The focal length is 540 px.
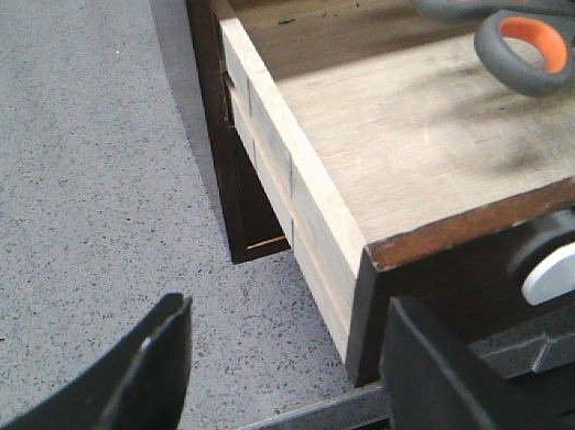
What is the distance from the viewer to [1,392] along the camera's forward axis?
324mm

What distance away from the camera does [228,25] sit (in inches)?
9.62

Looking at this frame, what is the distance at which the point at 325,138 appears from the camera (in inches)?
10.89

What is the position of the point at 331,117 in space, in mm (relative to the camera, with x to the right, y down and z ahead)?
(23, -52, 285)

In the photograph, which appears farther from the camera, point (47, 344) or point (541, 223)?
point (47, 344)

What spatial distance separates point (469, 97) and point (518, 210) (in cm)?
15.2

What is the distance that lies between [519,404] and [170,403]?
0.057m

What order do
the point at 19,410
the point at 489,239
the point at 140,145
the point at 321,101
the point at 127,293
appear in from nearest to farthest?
the point at 489,239
the point at 321,101
the point at 19,410
the point at 127,293
the point at 140,145

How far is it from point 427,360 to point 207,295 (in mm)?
285

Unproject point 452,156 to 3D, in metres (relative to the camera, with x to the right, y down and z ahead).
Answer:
(0.081, -0.029, 0.266)

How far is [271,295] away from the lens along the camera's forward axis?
36.1 cm

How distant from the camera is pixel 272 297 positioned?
36.0 cm

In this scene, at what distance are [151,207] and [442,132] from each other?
0.236m

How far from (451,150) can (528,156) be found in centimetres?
3.6

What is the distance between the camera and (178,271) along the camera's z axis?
377 millimetres

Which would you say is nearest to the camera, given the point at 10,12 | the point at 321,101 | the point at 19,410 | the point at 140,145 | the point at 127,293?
the point at 321,101

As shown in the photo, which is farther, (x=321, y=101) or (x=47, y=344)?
(x=47, y=344)

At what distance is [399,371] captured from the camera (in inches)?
4.11

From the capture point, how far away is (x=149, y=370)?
3.33 inches

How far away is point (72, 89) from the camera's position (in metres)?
0.533

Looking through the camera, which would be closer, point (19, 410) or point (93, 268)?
point (19, 410)

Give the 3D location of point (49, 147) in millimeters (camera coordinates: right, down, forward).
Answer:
(-207, -59, 473)

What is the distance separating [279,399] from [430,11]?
22.0 centimetres
